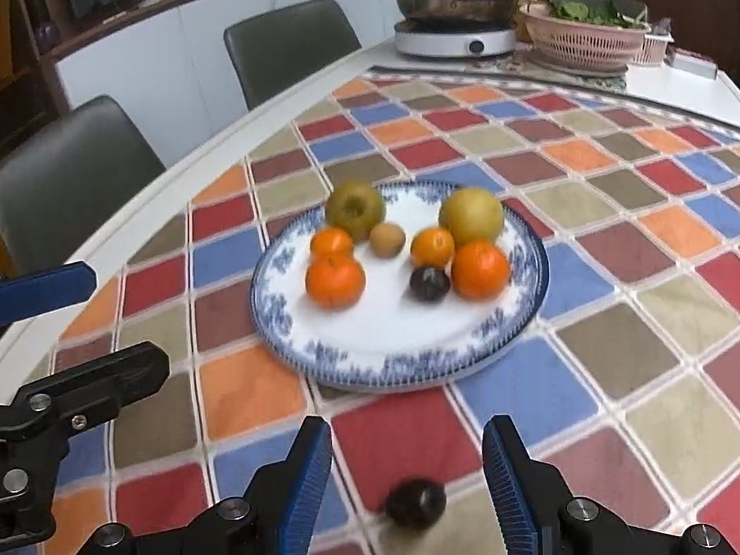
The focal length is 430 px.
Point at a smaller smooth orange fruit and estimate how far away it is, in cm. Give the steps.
Location: (433, 247)
Edge pixels: (411, 244), (455, 250)
Span in the image = sqrt((455 - 411)^2 + (250 - 244)^2) = 44 px
True span ≈ 3.1 cm
Distance = focal length * true span / span in the image = 430 * 3.1 / 44 = 30.3 cm
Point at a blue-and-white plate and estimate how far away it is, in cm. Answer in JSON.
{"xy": [390, 342], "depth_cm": 27.8}
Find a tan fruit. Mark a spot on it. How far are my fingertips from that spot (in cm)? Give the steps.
Where the fingertips would meet: pixel (410, 430), depth ≈ 12.9 cm
Tan fruit: pixel (472, 214), depth ≈ 30.4 cm
Ahead = object depth - fingertip depth = 30.4 - 12.9 = 17.5 cm
Right of the fingertips ≈ 4.6 cm
Down from the fingertips ≈ -10.5 cm
Total distance = sqrt(ahead^2 + right^2 + down^2) = sqrt(17.5^2 + 4.6^2 + (-10.5)^2) = 20.9 cm
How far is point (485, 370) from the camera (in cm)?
26.0
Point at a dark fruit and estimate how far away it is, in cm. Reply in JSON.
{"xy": [413, 504], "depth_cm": 18.5}
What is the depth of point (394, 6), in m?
1.718
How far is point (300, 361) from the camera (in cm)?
26.0
